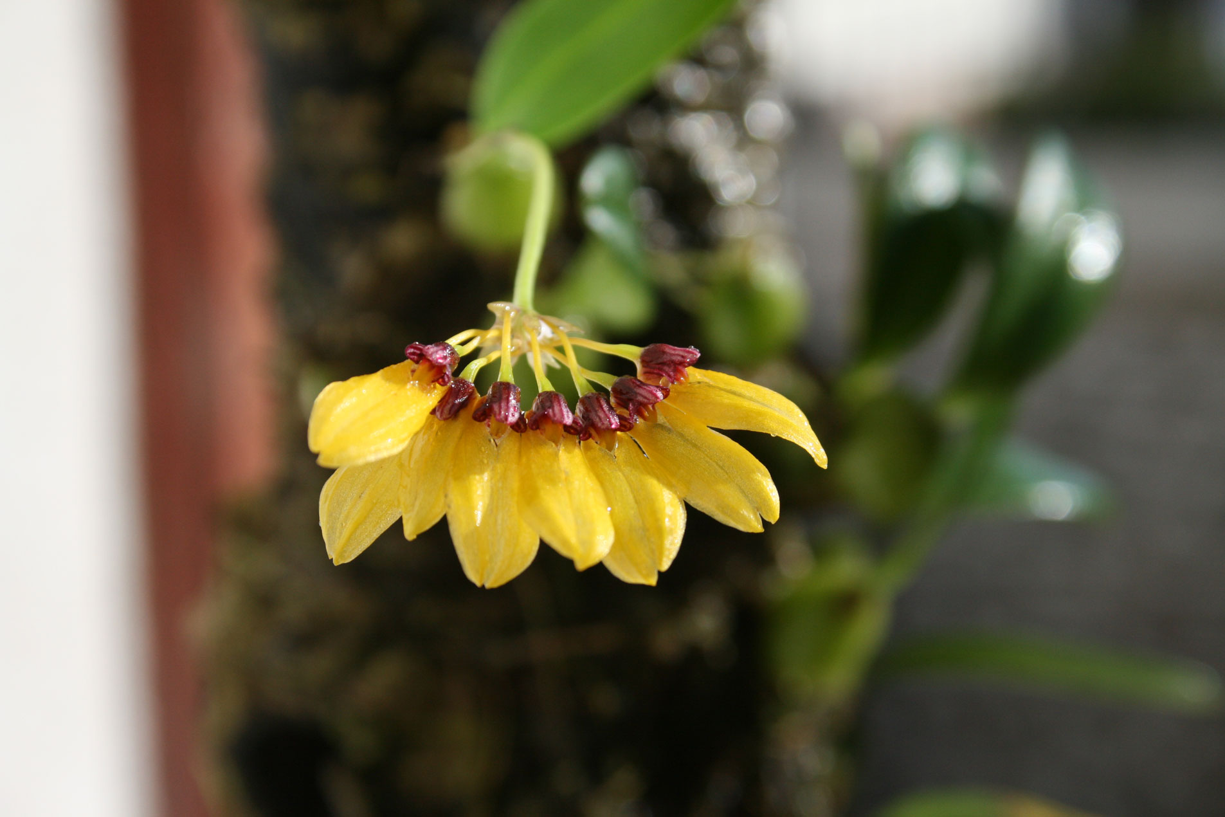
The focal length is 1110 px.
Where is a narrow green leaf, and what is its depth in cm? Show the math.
Location: (1045, 273)
Opposite edges: (1001, 388), (1082, 168)
Apparent span = √((1082 - 1001)² + (388 - 168)²) = 234 px
Real span ≈ 2.4 cm
Depth = focal length · real span / apparent span = 1110 · 2.4 / 234 = 11.4 cm
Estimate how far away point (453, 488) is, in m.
0.068
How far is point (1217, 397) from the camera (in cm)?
16.7
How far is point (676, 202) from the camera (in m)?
0.128
